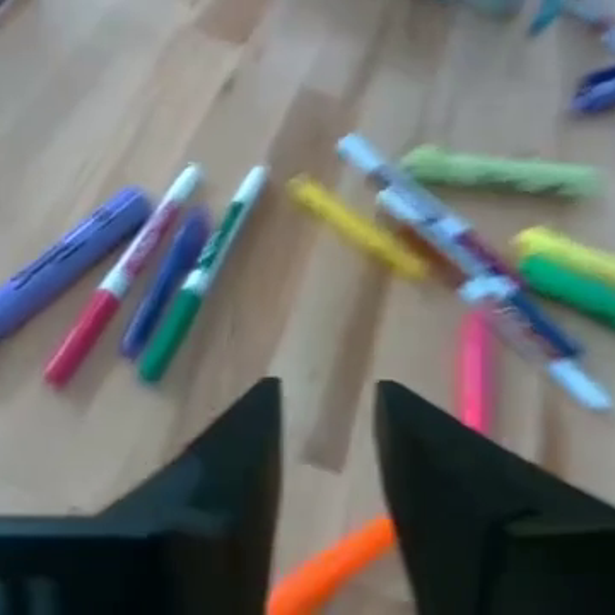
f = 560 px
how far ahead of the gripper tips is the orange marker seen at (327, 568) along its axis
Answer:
I'd say 7.1 cm.
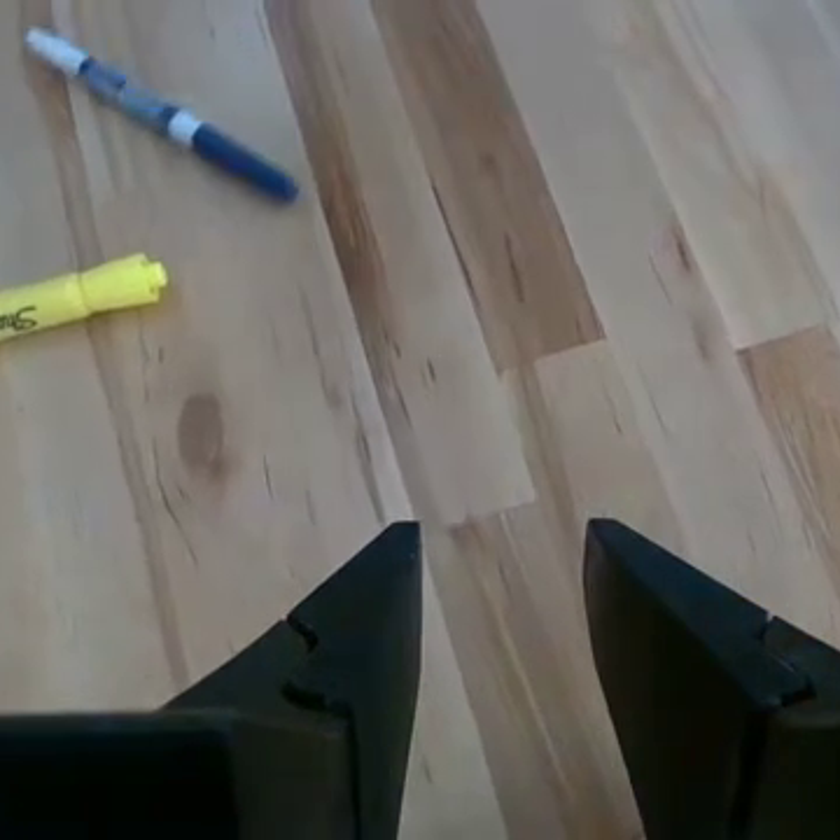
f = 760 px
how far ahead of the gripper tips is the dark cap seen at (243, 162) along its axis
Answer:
I'd say 21.7 cm.
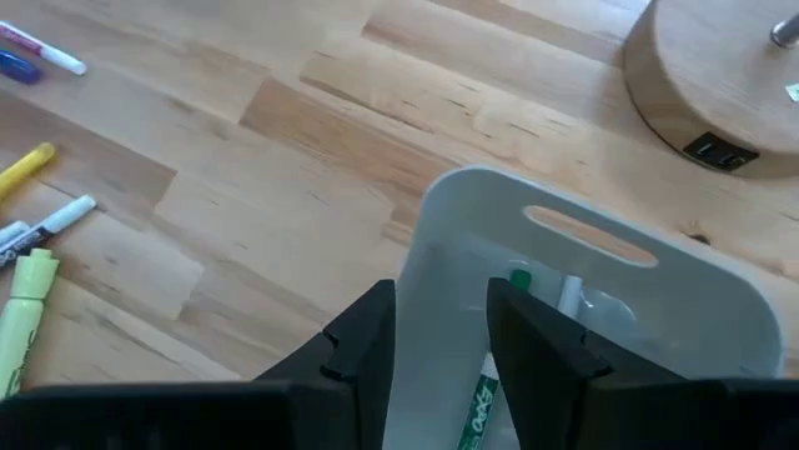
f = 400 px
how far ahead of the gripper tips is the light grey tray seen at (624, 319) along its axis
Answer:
I'd say 8.8 cm.
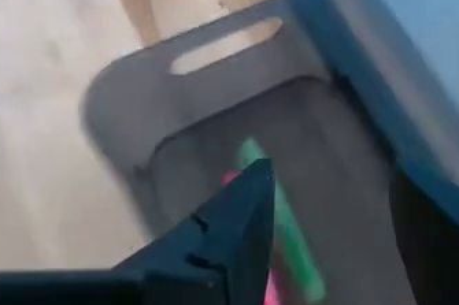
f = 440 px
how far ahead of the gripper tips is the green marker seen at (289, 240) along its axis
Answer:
I'd say 9.1 cm.
